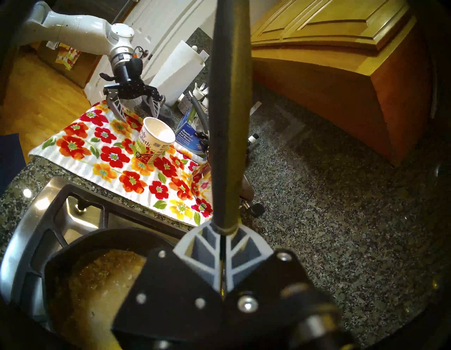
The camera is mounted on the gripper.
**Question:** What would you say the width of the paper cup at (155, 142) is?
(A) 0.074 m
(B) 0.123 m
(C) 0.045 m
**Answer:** A

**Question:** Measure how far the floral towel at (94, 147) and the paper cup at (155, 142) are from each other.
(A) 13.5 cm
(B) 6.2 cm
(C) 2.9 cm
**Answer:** A

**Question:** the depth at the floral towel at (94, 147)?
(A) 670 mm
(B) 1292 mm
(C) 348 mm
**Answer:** C

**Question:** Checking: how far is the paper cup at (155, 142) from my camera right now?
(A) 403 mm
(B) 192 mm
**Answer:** A

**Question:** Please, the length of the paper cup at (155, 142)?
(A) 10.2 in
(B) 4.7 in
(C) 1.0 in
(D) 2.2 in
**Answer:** B

